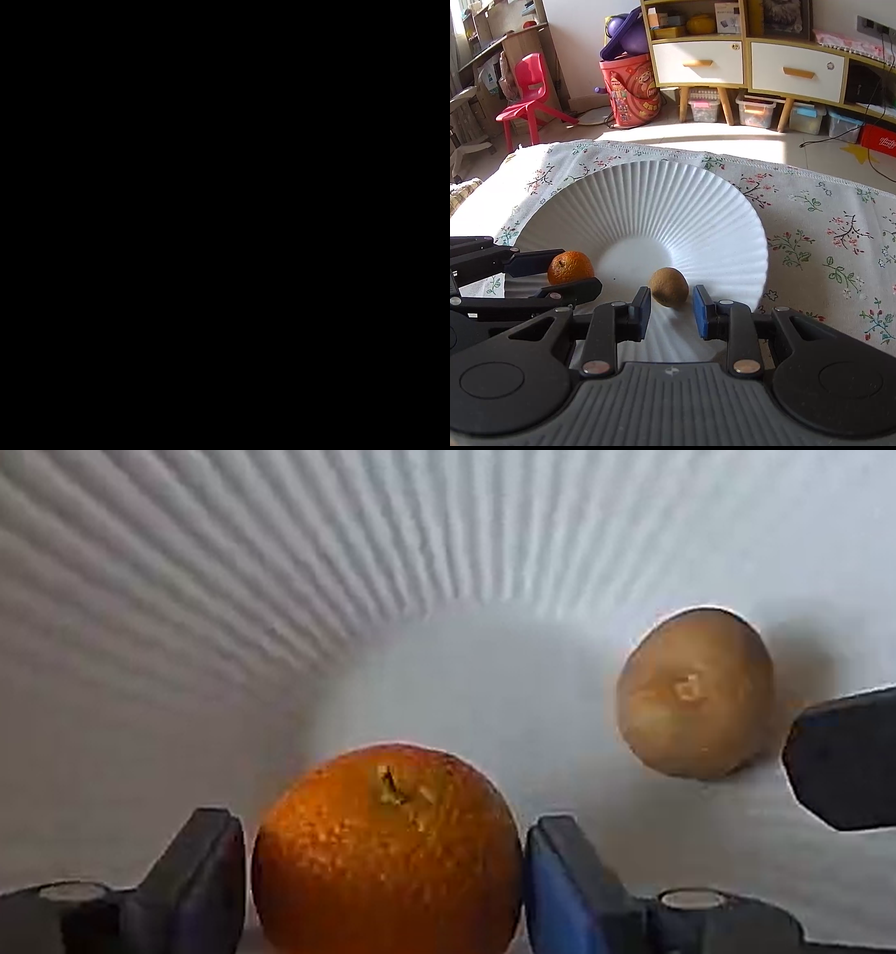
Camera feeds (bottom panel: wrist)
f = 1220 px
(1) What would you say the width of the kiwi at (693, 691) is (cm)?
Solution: Approximately 2.7 centimetres.
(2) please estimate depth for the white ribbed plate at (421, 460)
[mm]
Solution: Somewhere near 238 millimetres.
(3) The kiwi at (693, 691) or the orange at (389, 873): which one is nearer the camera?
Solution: It looks like the orange is nearer.
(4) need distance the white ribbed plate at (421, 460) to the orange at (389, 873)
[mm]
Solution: They're about 117 millimetres apart.
